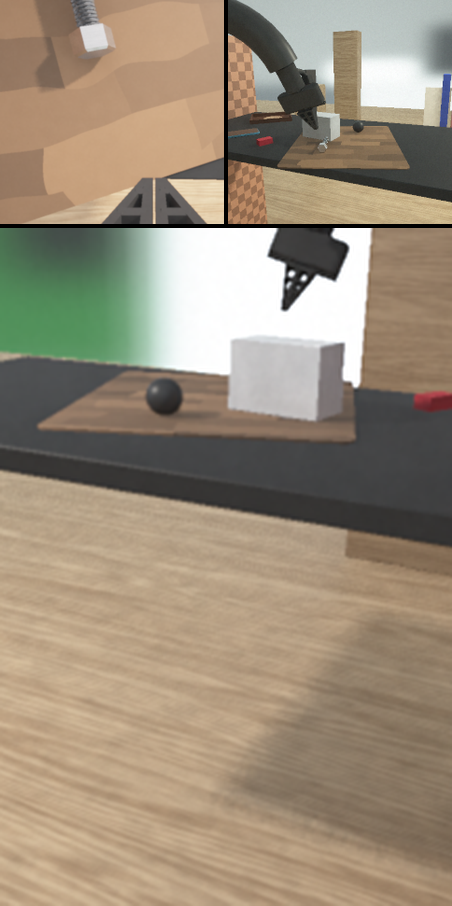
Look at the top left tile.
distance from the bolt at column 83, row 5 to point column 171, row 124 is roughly 10.4 cm
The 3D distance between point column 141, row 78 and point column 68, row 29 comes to 6.2 cm.
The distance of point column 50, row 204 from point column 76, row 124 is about 5.8 cm.
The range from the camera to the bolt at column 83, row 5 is 18.4 cm.
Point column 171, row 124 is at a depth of 20.8 cm.
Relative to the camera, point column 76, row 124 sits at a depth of 19.9 cm.
